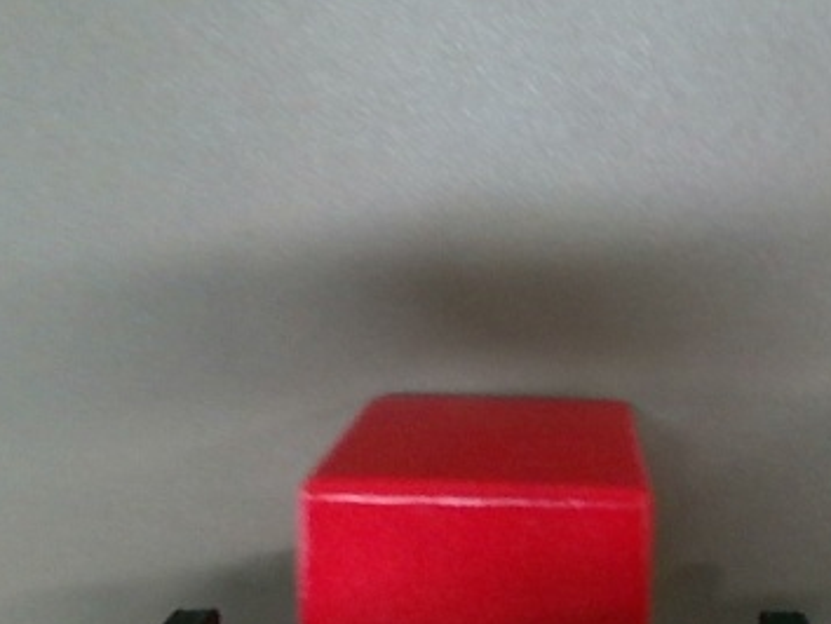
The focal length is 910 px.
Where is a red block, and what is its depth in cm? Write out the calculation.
Pixel: (477, 526)
Edge pixels: (299, 598), (646, 598)
Apparent span = 646 − 299 = 347 px
True span ≈ 4.8 cm
Depth = focal length × true span ÷ apparent span = 910 × 4.8 ÷ 347 = 12.6 cm
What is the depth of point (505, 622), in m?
0.125
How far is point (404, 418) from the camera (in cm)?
15.4
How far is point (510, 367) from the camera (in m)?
0.171
